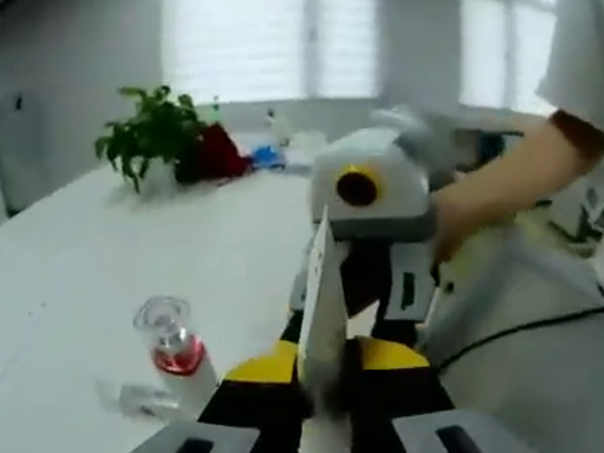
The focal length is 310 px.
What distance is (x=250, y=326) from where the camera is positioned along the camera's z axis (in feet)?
1.387

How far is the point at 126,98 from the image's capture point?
7.173ft

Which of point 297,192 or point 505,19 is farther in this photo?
point 505,19

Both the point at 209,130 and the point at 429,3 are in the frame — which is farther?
the point at 429,3

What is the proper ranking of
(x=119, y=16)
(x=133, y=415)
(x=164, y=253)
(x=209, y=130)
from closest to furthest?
(x=133, y=415) < (x=164, y=253) < (x=209, y=130) < (x=119, y=16)

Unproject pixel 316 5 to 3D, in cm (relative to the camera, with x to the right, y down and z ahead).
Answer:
(9.2, -169.9, 195.8)

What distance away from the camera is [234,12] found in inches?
77.14

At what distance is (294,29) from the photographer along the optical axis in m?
2.047

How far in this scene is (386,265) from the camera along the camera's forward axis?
0.202m

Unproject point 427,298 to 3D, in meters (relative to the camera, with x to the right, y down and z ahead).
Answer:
(0.069, 0.041, 0.159)

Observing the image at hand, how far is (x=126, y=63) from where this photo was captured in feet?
6.749

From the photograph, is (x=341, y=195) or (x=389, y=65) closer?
(x=341, y=195)

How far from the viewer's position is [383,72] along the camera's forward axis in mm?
2204

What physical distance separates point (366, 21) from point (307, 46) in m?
0.518

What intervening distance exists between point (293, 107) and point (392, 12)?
1149mm

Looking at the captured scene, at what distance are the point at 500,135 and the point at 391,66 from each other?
1171mm

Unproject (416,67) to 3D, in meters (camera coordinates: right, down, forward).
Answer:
(0.927, -1.285, 2.179)

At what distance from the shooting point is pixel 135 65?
81.51 inches

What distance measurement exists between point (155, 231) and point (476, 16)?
9.479ft

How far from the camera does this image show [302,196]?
2.876 feet

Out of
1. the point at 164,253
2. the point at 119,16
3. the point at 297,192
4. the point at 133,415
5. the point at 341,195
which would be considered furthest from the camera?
the point at 119,16

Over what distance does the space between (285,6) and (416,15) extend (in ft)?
3.495

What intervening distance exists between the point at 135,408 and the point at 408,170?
37.1 centimetres
